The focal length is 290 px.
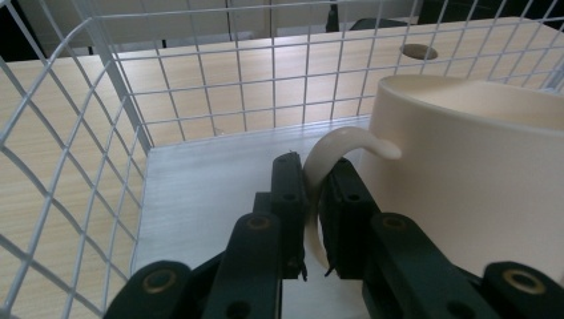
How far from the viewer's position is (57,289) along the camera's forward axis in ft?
0.544

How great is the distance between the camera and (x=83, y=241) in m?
0.121

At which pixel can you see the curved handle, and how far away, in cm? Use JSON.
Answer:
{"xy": [326, 156], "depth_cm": 9.5}

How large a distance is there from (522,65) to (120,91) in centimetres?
45.4

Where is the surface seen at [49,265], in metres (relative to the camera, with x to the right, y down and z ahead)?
(-0.142, 0.065, 0.176)

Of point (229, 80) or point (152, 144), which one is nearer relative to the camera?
point (152, 144)

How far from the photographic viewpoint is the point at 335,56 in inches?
14.83

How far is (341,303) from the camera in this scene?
147mm

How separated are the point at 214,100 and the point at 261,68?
84mm

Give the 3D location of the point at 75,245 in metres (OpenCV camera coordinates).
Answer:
(-0.134, 0.055, 0.185)

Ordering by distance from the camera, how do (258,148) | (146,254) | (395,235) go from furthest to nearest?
(258,148)
(146,254)
(395,235)

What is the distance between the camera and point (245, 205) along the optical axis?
191mm

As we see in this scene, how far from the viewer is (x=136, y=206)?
20.9 cm

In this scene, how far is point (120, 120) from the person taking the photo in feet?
0.917

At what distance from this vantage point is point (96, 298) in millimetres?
162

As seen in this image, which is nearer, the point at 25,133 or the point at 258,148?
the point at 258,148

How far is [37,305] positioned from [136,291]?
0.534ft

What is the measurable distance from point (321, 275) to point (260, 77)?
244 millimetres
